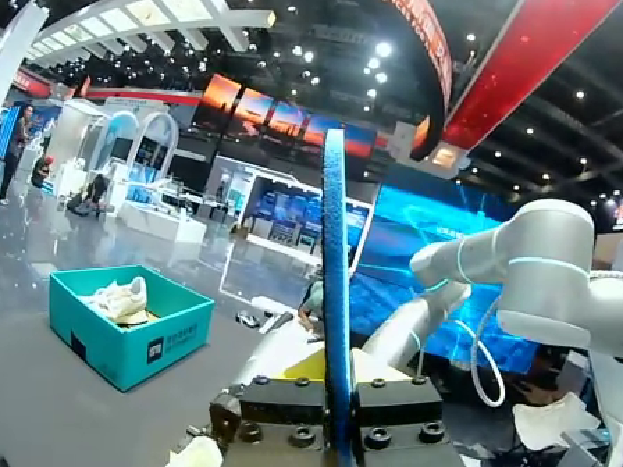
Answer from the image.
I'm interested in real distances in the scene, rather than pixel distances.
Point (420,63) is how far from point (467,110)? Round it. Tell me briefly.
Estimated: 1.4 metres.
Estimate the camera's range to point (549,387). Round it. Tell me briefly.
Point (549,387) sits about 2.4 metres away.
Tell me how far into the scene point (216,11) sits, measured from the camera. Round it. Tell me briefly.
It's roughly 4.1 metres from the lens.
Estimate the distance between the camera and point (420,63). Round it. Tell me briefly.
Maybe 4.0 metres.
